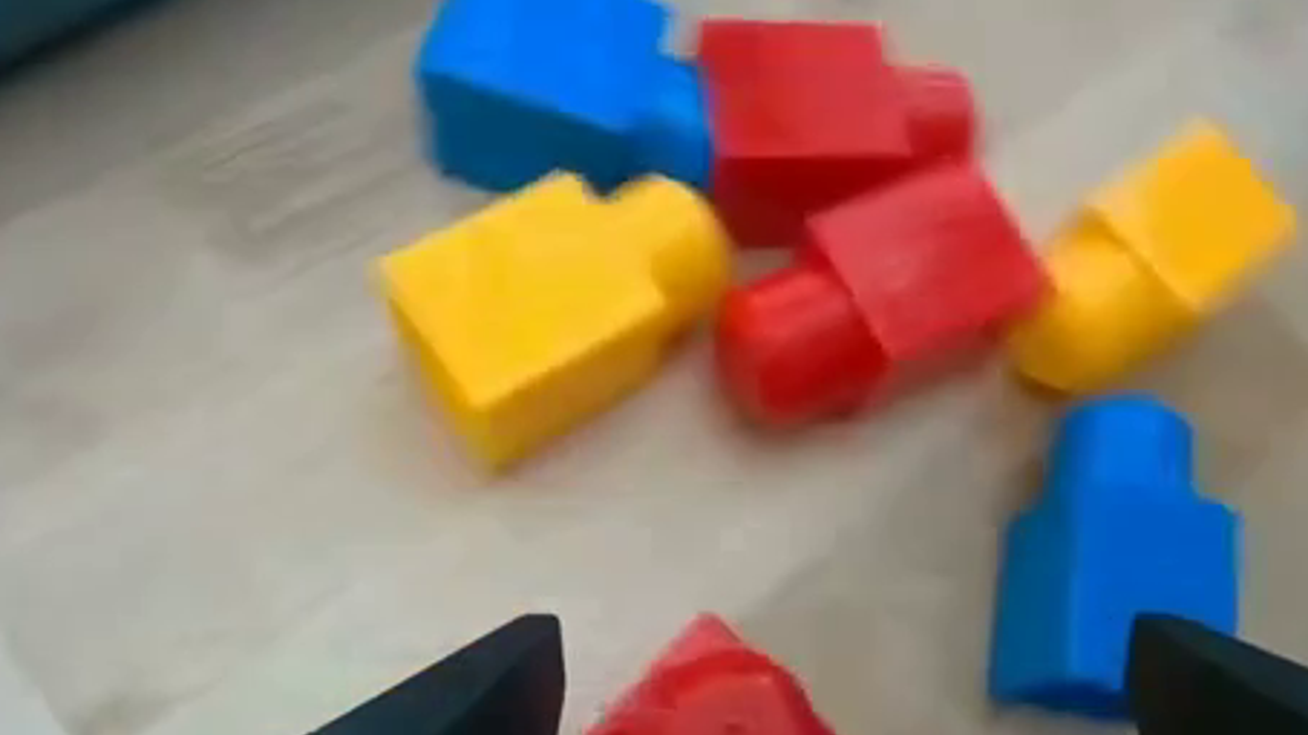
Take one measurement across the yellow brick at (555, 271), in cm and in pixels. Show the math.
Real span ~ 3.9 cm
Endpoints: (517, 194), (619, 398)
Span in the image = sqrt((619 - 517)**2 + (398 - 194)**2) = 228 px
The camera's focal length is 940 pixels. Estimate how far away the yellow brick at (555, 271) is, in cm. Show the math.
Depth = focal length * real span / span in the image = 940 * 3.9 / 228 = 16.1 cm
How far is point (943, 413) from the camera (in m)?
0.195
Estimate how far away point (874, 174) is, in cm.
17.7
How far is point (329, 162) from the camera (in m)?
0.184
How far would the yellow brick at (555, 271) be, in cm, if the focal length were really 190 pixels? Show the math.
Depth = focal length * real span / span in the image = 190 * 3.9 / 228 = 3.2 cm
